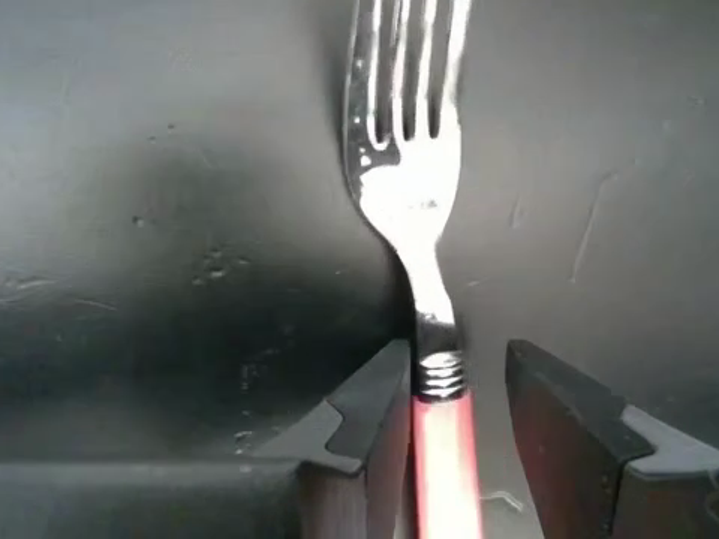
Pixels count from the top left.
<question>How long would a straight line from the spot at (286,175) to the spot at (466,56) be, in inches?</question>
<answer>roughly 1.9 in</answer>
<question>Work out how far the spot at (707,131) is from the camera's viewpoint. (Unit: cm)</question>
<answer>roughly 13.0 cm</answer>
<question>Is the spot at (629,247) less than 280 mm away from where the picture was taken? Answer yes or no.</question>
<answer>yes</answer>
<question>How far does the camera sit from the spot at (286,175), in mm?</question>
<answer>roughly 95 mm</answer>
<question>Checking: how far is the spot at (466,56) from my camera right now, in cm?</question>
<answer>roughly 10.3 cm</answer>
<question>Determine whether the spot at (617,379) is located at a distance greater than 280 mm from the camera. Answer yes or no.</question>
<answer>no</answer>
